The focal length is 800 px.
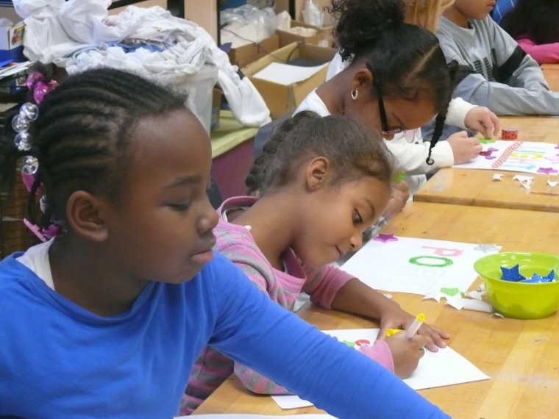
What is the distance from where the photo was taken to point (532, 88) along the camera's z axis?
2936 millimetres

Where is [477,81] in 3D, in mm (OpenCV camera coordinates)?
(689, -446, 2768)

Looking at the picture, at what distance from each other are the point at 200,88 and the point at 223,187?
393 millimetres

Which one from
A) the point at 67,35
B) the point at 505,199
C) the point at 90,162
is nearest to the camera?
the point at 90,162

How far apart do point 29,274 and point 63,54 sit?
2028mm

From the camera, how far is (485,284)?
52.9 inches

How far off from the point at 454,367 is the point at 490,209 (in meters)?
0.77

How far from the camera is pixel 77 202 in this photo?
0.76 meters

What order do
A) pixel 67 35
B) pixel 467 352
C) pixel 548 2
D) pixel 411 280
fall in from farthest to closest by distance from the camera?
1. pixel 548 2
2. pixel 67 35
3. pixel 411 280
4. pixel 467 352

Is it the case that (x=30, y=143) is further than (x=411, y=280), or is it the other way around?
(x=411, y=280)

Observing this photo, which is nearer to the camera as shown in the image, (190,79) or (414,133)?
(414,133)

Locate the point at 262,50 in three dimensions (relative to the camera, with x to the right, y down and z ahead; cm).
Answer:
(-9, -84, 419)

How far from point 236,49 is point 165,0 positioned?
443 mm

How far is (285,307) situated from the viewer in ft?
4.22

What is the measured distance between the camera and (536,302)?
50.0 inches

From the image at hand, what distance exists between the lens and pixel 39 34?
267 centimetres

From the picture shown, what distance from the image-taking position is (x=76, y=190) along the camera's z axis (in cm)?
76

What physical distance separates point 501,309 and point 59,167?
81 centimetres

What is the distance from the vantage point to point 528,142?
2.36 meters

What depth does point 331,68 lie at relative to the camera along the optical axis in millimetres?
2262

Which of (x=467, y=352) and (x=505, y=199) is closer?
(x=467, y=352)

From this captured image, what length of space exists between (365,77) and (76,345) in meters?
1.20

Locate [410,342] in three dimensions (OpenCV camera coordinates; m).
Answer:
(0.19, 0.19, 1.16)
